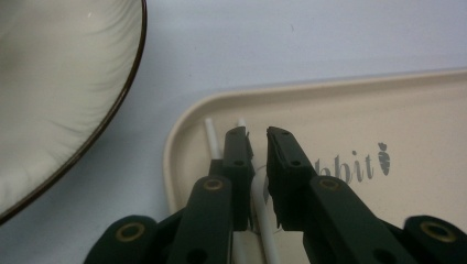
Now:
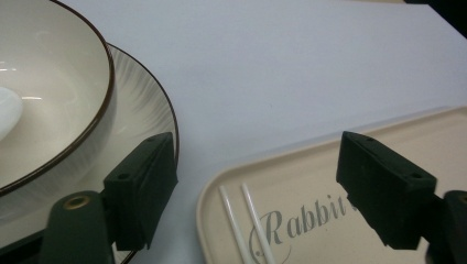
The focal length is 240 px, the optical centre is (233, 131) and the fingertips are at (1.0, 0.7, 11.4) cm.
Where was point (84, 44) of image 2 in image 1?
out of view
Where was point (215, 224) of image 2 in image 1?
[194, 168]
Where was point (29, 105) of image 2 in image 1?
out of view
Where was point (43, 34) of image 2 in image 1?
out of view
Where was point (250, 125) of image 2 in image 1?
[260, 48]
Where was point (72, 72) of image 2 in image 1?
out of view
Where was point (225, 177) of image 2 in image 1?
[214, 107]
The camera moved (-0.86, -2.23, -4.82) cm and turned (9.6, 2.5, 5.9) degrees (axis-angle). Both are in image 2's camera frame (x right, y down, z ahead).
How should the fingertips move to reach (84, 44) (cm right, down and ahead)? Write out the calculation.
In image 1: out of view, so can't triangulate
Depth ≈ 12.1 cm
Right of the camera = (x - centre x) * depth / focal length = (84 - 233) * 12.1 / 240 = -7.5 cm
Down from the camera = (y - centre y) * depth / focal length = (44 - 131) * 12.1 / 240 = -4.4 cm
Offset = (right, down, depth) - fingertips = (-7.5, -4.4, 12.1) - (1.0, 0.7, 11.4) = (-8.5, -5.1, 0.7) cm
Between the fingers? no
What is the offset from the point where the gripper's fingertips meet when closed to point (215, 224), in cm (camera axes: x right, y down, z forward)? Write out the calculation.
In image 1: (194, 168)
Lens distortion: small
With the camera's turn undone = (194, 168) rotated by (-9.6, -2.5, -5.9) degrees = (188, 216)
Parallax in x = 188 - 215 = -27 px
Pixels from centre = 188 - 233 = -45 px
Depth = (focal length * move right - pixels from centre * move ahead) / parallax = (240 * (-0.86) - (-45) * (-4.82)) / (-27) = (-206.4 - 216.9) / (-27) = -423.3 / (-27) = 15.7 cm
Right of the camera = (x - centre x) * depth / focal length = (215 - 233) * 15.7 / 240 = -1.2 cm
Down from the camera = (y - centre y) * depth / focal length = (224 - 131) * 15.7 / 240 = 6.1 cm
Offset = (right, down, depth) - fingertips = (-1.2, 6.1, 15.7) - (1.0, 0.7, 11.4) = (-2.2, 5.4, 4.3) cm
Between the fingers? no
